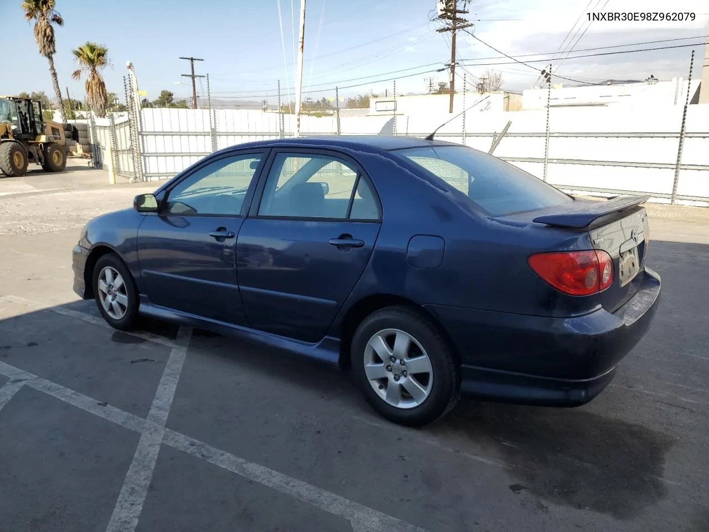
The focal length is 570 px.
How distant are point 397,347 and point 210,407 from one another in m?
1.27

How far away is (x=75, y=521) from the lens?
2477 millimetres

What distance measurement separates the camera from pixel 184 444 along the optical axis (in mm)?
3109

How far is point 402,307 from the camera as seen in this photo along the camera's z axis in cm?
316

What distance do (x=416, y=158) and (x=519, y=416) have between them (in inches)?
66.0

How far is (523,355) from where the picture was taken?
2.81 metres

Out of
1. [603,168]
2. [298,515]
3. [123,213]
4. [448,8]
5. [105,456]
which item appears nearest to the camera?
[298,515]

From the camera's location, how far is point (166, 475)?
282 cm

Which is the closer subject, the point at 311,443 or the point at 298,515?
the point at 298,515

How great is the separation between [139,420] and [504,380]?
2.11m

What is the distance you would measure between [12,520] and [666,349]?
4365mm

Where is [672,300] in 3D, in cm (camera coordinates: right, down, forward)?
(314, 34, 563)

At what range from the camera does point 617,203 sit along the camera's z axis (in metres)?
3.35

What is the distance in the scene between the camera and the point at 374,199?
329 centimetres

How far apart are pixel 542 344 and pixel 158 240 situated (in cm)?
293

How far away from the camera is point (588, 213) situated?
2896 mm

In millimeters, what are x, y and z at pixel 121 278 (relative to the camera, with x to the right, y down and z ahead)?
(-1932, 103, 4723)

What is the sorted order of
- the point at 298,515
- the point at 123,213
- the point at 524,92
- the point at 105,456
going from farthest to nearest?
the point at 524,92
the point at 123,213
the point at 105,456
the point at 298,515

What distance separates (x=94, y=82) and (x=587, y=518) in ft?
141

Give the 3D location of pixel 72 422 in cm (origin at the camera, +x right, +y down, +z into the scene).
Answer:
(-165, 92, 333)

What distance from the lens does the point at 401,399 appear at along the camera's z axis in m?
3.26

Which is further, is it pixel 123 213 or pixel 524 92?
pixel 524 92

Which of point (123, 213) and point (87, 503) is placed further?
point (123, 213)
